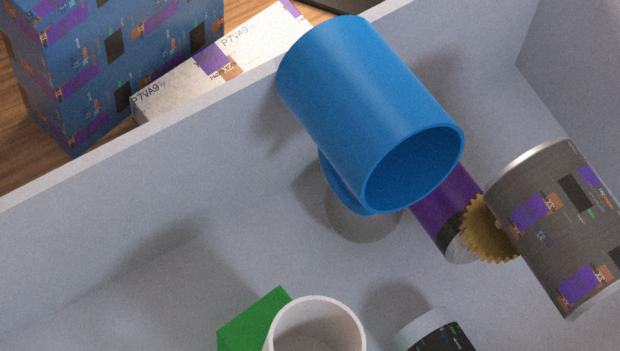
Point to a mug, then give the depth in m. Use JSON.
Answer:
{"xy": [367, 117], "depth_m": 0.831}

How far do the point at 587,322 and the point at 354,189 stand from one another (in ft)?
1.005

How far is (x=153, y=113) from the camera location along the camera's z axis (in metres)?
1.068

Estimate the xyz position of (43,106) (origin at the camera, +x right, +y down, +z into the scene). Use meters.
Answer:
(-0.214, -0.056, 1.042)

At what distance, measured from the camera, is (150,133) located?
0.862m

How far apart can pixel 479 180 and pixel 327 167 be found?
0.710 feet

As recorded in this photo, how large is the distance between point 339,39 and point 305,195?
24.7 centimetres

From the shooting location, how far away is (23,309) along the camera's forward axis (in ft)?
3.245

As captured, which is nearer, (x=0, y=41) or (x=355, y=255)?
(x=355, y=255)

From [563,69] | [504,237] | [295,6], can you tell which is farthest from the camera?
[295,6]

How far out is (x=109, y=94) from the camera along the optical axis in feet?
3.455

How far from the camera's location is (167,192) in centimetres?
95.7

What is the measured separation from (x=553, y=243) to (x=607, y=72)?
206mm

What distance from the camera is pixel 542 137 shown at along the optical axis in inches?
44.08

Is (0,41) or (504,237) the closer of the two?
(504,237)

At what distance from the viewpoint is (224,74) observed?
108.6 cm

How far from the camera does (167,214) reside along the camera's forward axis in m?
0.992

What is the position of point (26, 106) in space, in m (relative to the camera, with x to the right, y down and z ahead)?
(-0.238, -0.058, 1.090)
